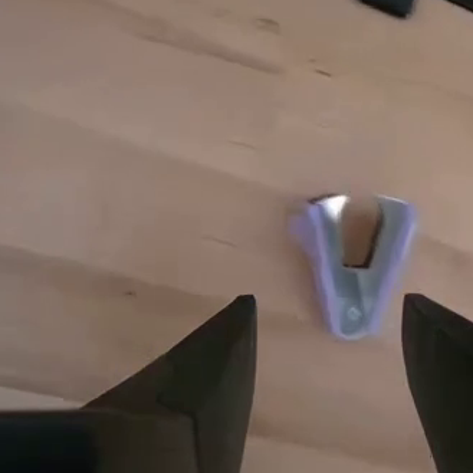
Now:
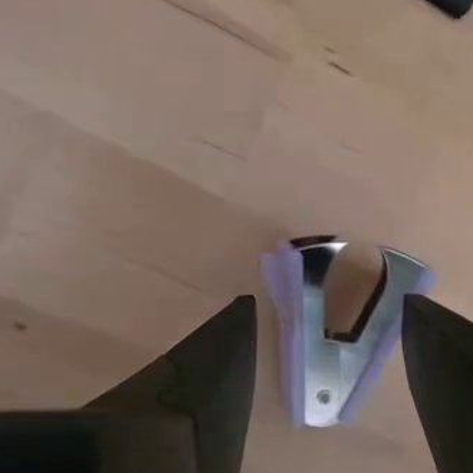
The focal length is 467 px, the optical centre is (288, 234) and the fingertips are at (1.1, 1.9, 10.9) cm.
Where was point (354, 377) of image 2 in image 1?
[373, 295]
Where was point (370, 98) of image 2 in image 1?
[349, 90]
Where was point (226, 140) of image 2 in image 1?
[246, 138]
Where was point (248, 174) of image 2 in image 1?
[267, 159]
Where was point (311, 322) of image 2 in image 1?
[331, 258]
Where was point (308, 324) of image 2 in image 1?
[330, 256]
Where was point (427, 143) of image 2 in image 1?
[400, 114]
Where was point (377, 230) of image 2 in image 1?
[371, 182]
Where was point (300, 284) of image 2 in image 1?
[319, 230]
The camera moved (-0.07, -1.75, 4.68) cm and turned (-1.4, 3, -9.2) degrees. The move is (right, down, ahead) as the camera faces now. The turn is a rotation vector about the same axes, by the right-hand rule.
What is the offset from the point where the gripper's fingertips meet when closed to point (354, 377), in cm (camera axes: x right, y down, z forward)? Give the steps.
Same point in image 1: (373, 295)
Lens distortion: small
Without the rotation = (373, 295) rotated by (1.4, -3, 9.2) degrees = (338, 294)
Shift in y = 294 - 377 = -83 px
Pixels from centre = 294 - 234 = 60 px
Depth = (focal length * move down - pixels from centre * move ahead) / shift = (467 * (-1.75) - 60 * 4.68) / (-83) = (-817.25 - 280.8) / (-83) = -1098.05 / (-83) = 13.2 cm
Right of the camera = (x - centre x) * depth / focal length = (354 - 288) * 13.2 / 467 = 1.9 cm
Down from the camera = (y - centre y) * depth / focal length = (377 - 234) * 13.2 / 467 = 4.0 cm
From the fingertips = (right, down, depth) - fingertips = (1.9, 4.0, 13.2) - (1.1, 1.9, 10.9) = (0.8, 2.1, 2.3) cm
Between the fingers? no
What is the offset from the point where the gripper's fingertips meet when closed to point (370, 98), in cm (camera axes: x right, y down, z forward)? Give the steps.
Same point in image 1: (349, 90)
Lens distortion: small
Without the rotation = (349, 90) rotated by (1.4, -3, 9.2) degrees = (348, 88)
Shift in x = 348 - 370 = -22 px
Pixels from centre = 348 - 288 = 60 px
Depth = (focal length * move right - pixels from centre * move ahead) / shift = (467 * (-0.07) - 60 * 4.68) / (-22) = (-32.69 - 280.8) / (-22) = -313.49 / (-22) = 14.2 cm
Right of the camera = (x - centre x) * depth / focal length = (370 - 288) * 14.2 / 467 = 2.5 cm
Down from the camera = (y - centre y) * depth / focal length = (98 - 234) * 14.2 / 467 = -4.1 cm
From the fingertips = (right, down, depth) - fingertips = (2.5, -4.1, 14.2) - (1.1, 1.9, 10.9) = (1.4, -6.0, 3.3) cm
Between the fingers? no
